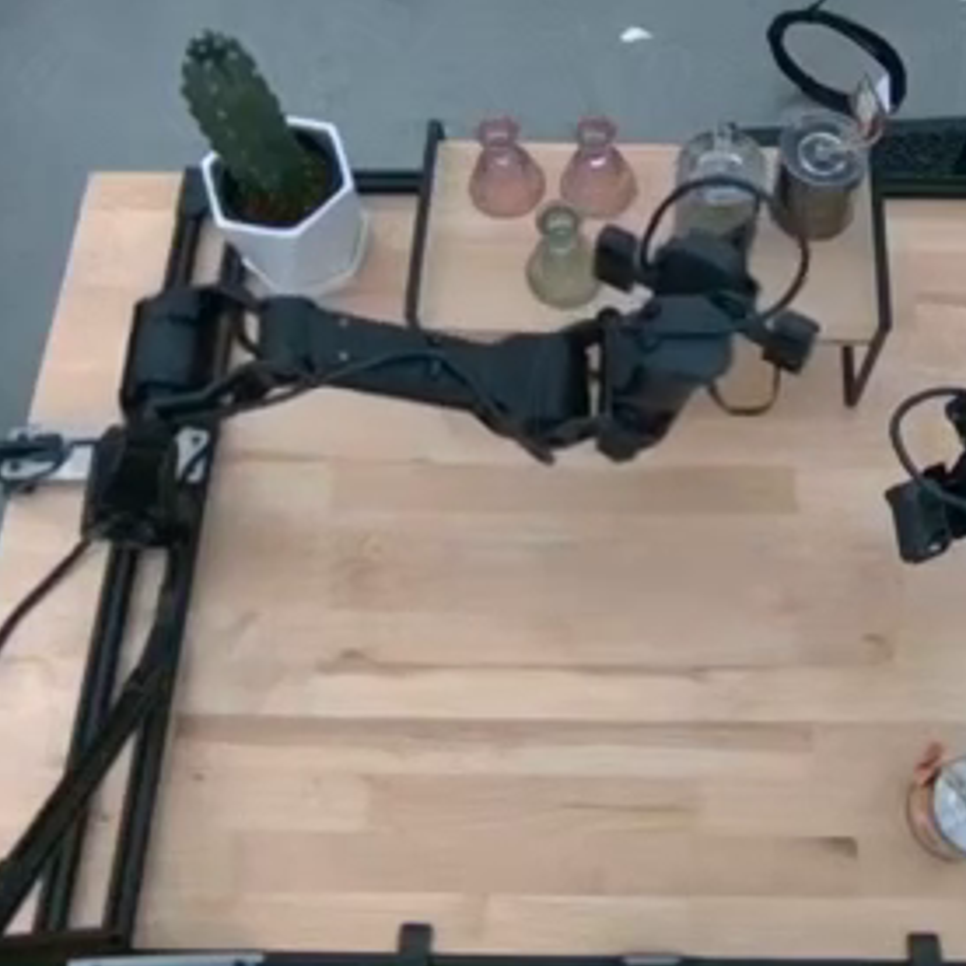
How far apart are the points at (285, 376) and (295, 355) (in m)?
0.019
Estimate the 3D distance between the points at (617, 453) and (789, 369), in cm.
14.6
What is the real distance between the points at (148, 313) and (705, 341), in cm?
35.7
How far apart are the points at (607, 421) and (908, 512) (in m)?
0.219
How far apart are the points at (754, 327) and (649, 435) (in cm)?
12.2
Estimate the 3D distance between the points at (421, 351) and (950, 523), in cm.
38.5
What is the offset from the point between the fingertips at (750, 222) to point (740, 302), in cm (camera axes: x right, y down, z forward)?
-1.5, 6.7, -6.5
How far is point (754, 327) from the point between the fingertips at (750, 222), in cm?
10.1
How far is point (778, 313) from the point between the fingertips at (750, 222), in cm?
10.8
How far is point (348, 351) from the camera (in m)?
0.710
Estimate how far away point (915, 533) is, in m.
0.770
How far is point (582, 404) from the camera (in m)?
0.776
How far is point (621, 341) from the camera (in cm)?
71.3
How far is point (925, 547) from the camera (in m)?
0.768
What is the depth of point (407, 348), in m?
0.732
